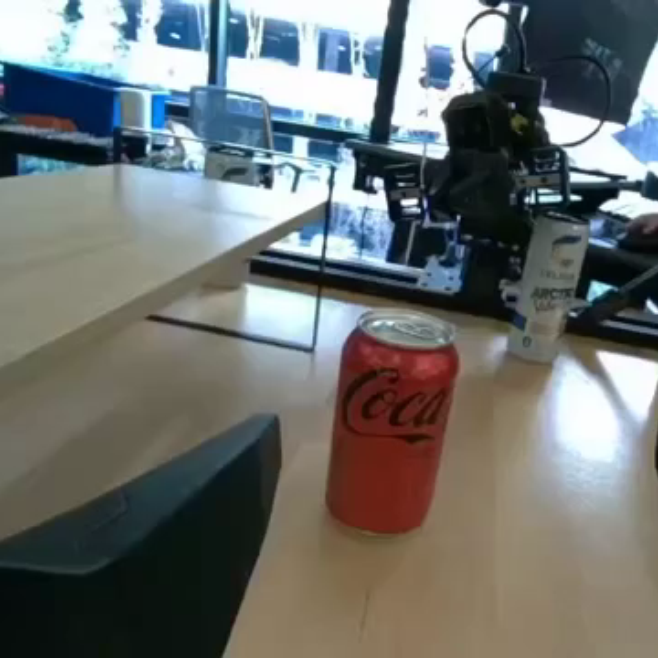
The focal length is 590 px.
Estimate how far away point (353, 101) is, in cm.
324.8
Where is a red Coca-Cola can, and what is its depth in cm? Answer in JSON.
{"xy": [399, 357], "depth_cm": 30.1}
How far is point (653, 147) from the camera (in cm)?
346.9
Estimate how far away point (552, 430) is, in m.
0.503
